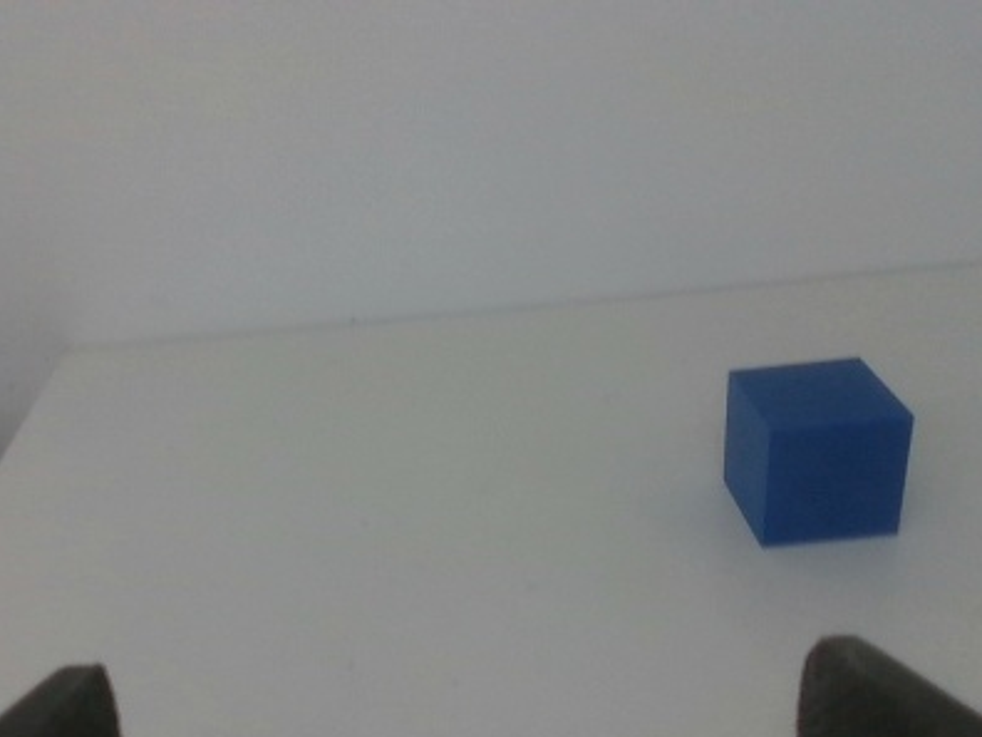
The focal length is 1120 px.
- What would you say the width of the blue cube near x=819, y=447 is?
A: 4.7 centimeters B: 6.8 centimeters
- B
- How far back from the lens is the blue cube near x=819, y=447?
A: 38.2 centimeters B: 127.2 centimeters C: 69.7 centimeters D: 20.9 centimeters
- A
